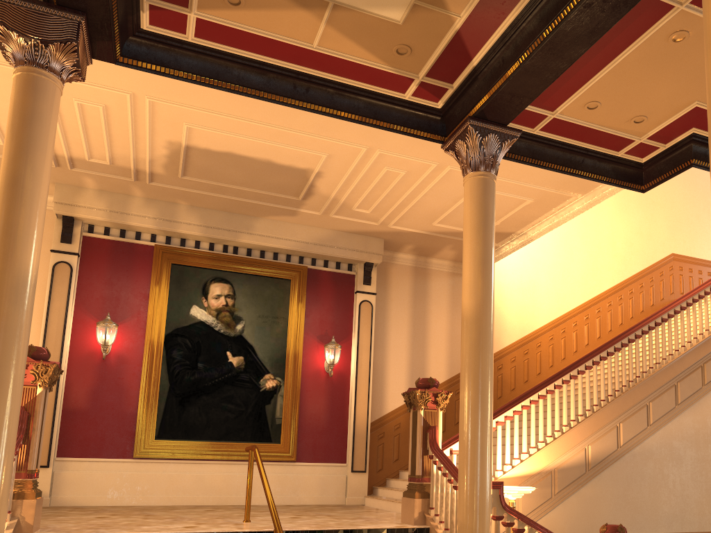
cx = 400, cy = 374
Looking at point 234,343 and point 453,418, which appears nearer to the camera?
point 234,343

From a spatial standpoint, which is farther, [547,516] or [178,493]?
[178,493]

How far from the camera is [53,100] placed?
16.6ft

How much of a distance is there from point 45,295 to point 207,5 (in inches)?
233

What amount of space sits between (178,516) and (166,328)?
11.5ft

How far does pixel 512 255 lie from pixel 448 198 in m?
3.91

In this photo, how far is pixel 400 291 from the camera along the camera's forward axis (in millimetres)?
11742

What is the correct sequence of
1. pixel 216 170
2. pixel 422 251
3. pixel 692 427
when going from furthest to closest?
pixel 422 251
pixel 692 427
pixel 216 170

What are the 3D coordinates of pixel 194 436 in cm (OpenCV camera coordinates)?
(-335, 100, 971)

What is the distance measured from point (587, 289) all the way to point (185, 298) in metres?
8.52

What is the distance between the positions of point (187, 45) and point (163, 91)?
115cm

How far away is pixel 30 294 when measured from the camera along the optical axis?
4837 mm

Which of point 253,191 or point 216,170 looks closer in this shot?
point 216,170

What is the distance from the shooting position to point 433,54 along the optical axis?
232 inches

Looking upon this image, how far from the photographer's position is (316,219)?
403 inches

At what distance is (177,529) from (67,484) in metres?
3.83

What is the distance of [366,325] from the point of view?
36.1 ft

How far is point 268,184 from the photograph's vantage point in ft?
29.5

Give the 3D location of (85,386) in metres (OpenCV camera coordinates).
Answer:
(-4.84, 0.20, 9.22)

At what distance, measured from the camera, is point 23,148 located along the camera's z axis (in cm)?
485

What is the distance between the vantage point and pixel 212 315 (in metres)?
10.1

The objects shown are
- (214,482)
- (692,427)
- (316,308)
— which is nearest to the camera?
(692,427)

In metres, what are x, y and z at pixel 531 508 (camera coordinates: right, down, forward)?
(1.69, 1.75, 7.84)
